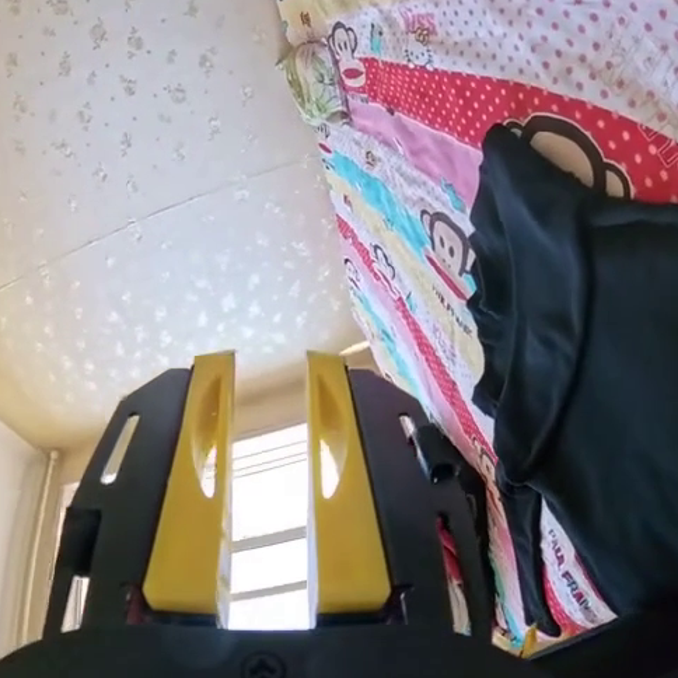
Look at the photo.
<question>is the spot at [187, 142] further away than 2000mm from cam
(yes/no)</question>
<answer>No.</answer>
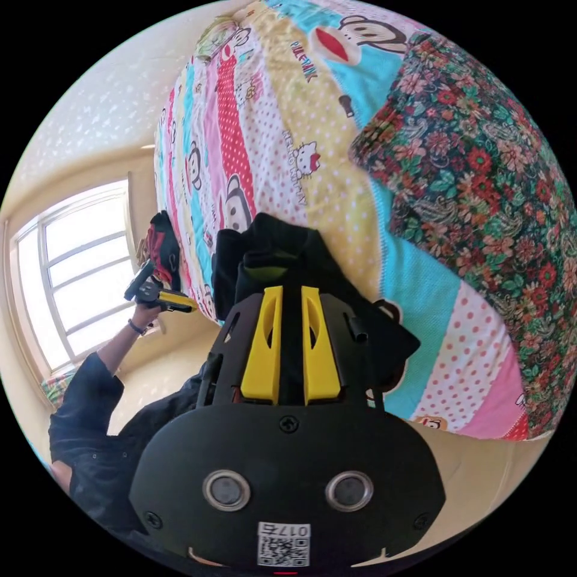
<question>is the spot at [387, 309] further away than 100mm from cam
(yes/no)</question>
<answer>Yes.</answer>
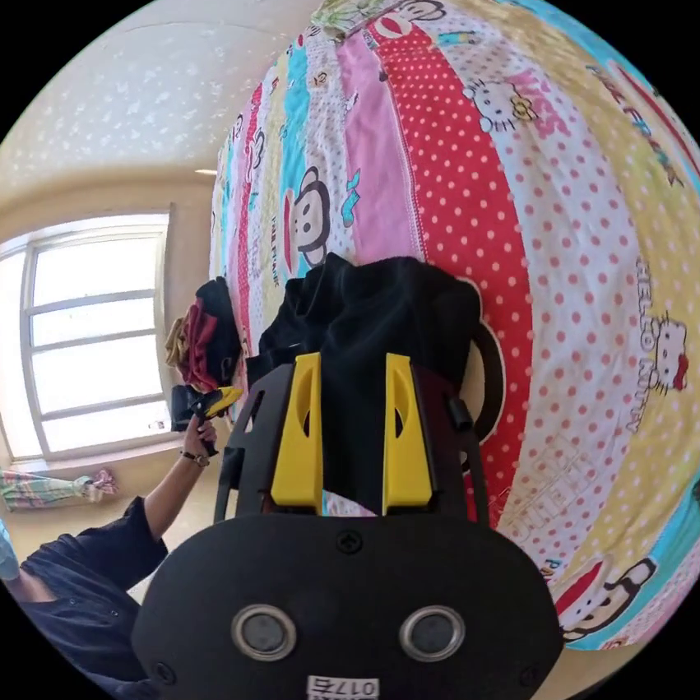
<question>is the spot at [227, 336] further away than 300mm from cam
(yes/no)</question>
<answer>Yes.</answer>
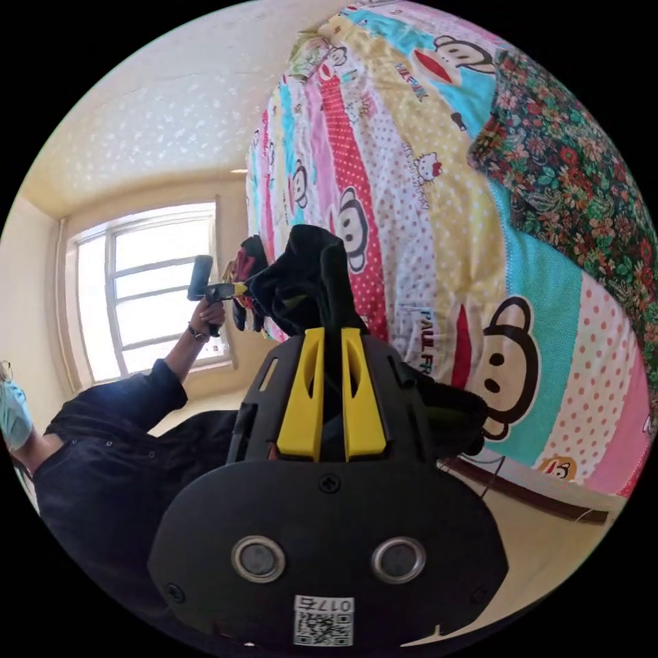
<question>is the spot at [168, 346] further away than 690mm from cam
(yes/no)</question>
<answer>Yes.</answer>
